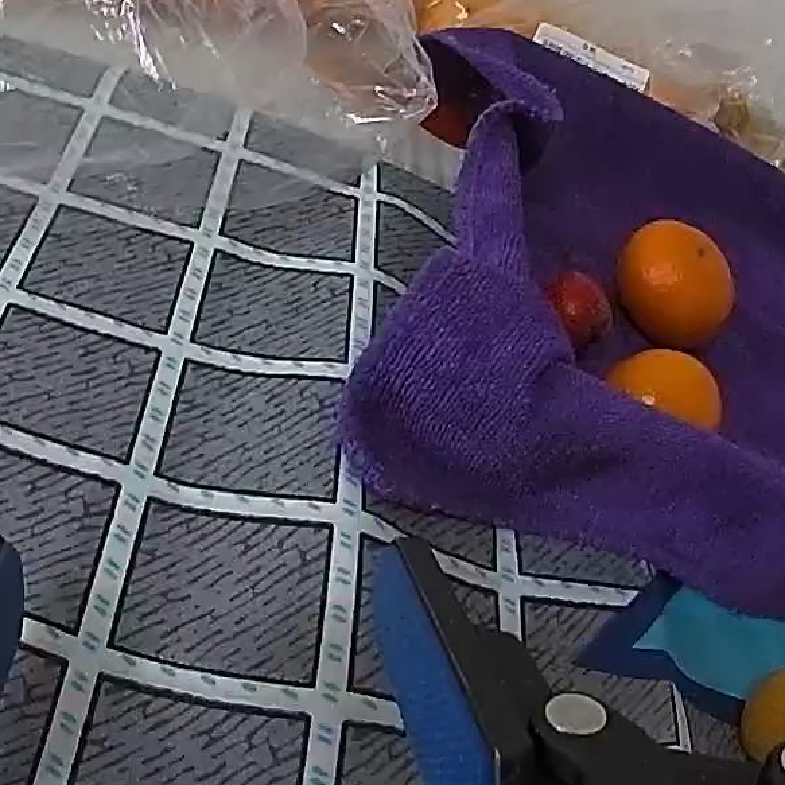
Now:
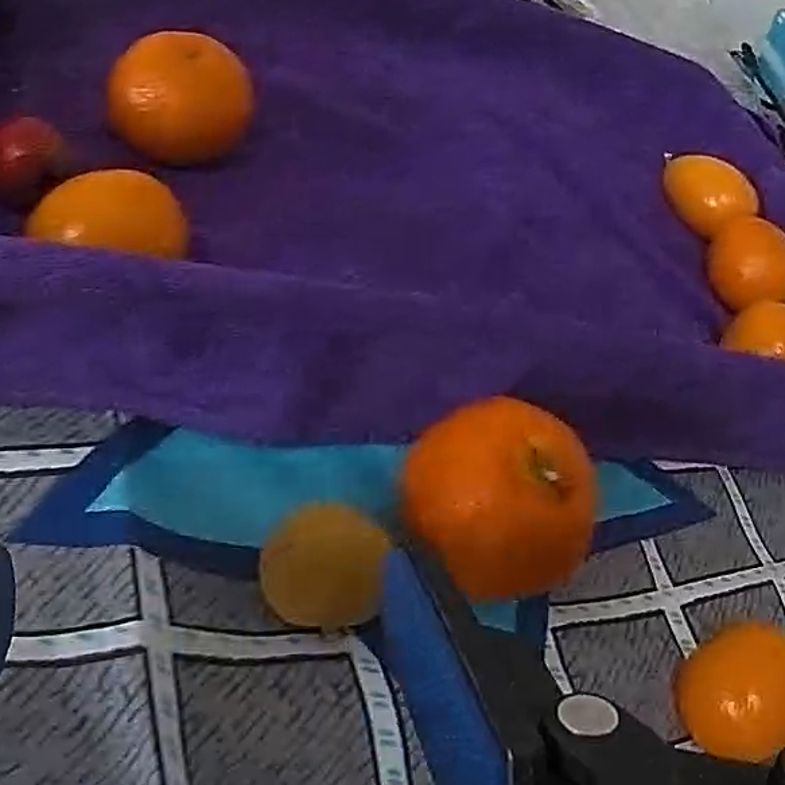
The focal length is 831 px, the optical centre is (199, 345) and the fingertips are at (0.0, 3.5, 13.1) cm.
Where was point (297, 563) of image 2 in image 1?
[776, 717]
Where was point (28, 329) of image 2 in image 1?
[627, 482]
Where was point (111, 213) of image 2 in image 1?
[674, 389]
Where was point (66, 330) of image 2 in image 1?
[654, 490]
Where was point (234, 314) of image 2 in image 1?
[765, 502]
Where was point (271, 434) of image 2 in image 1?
[750, 604]
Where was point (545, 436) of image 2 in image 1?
out of view
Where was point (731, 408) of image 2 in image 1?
out of view
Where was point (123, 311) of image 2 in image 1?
[698, 484]
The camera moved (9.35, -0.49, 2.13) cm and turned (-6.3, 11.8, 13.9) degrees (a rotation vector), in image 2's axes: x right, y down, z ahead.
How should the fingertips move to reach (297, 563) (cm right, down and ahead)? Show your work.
Same point in image 1: (776, 717)
Lens distortion: too large to triangulate
Depth by eye ≈ 14.5 cm
Right of the camera = (x − centre x) × depth / focal length = (297 − 199) × 14.5 / 831 = 1.7 cm
Down from the camera = (y − centre y) × depth / focal length = (563 − 345) × 14.5 / 831 = 3.8 cm
From the fingertips = (right, down, depth) − fingertips = (1.7, 3.8, 14.5) − (0.0, 3.5, 13.1) = (1.7, 0.3, 1.4) cm
Would the fingertips close on that exact spot? maybe
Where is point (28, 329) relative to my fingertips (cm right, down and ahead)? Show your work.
Same point in image 1: (627, 482)
Lens distortion: too large to triangulate
Depth by eye ≈ 15.8 cm
Right of the camera = (x − centre x) × depth / focal length = (28 − 199) × 15.8 / 831 = -3.3 cm
Down from the camera = (y − centre y) × depth / focal length = (329 − 345) × 15.8 / 831 = -0.3 cm
From the fingertips = (right, down, depth) − fingertips = (-3.3, -0.3, 15.8) − (0.0, 3.5, 13.1) = (-3.3, -3.8, 2.7) cm
Would the fingertips close on that exact spot? no
